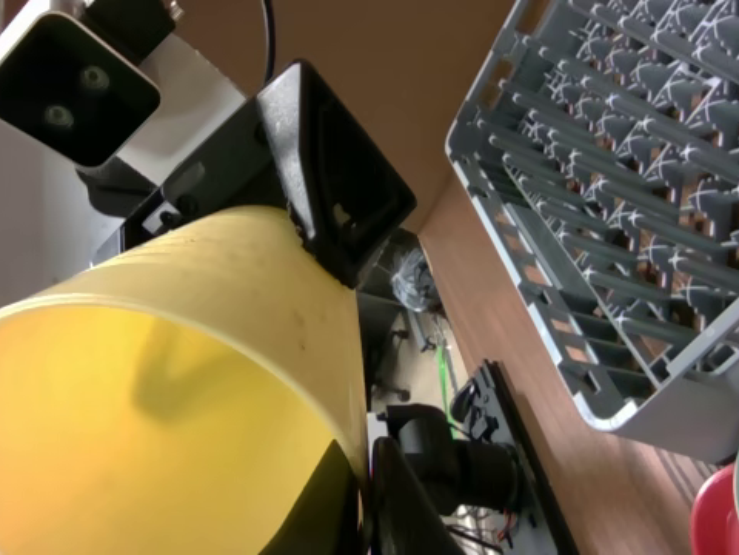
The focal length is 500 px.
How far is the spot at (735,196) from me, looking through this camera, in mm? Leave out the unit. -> 369
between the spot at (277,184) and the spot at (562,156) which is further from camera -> spot at (562,156)
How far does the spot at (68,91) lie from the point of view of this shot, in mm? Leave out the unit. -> 160
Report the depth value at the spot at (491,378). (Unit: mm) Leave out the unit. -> 588
